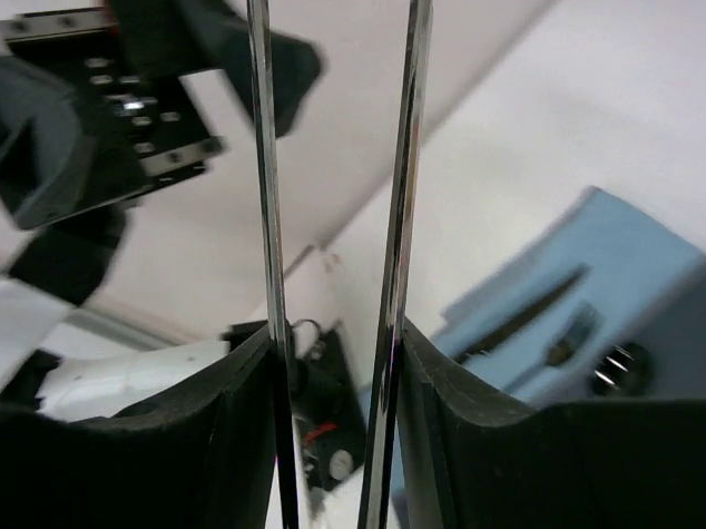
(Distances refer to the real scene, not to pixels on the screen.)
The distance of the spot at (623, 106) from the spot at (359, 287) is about 36.3 cm.
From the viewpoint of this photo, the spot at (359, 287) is 60.3 cm away.
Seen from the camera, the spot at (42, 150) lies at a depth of 16.4 cm.
